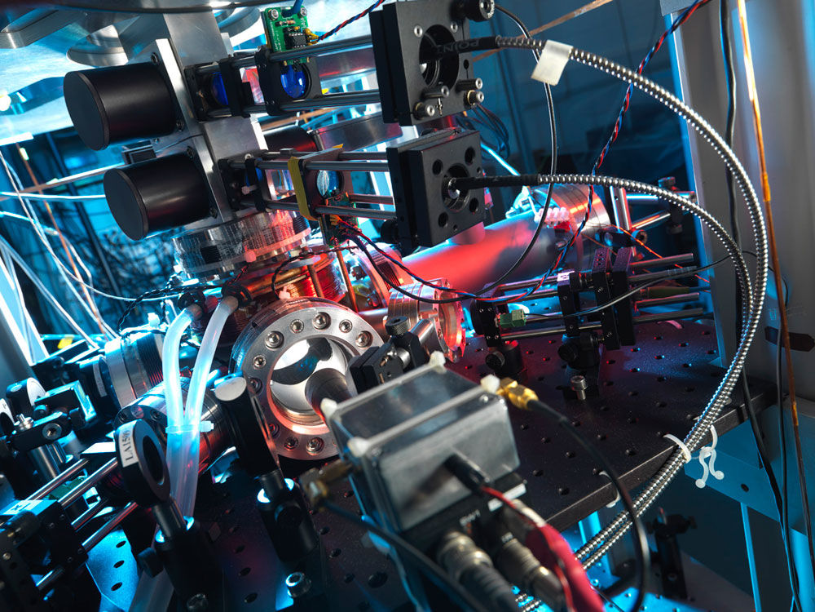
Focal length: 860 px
Q: Need to know how long the yellow tape is before moving on. [cm]
A: 3.8
Q: how long is the white nylon cable clip at [710, 461]
[cm]
A: 3.6
Q: the depth at the white nylon cable clip at [710, 461]? [cm]
A: 51.9
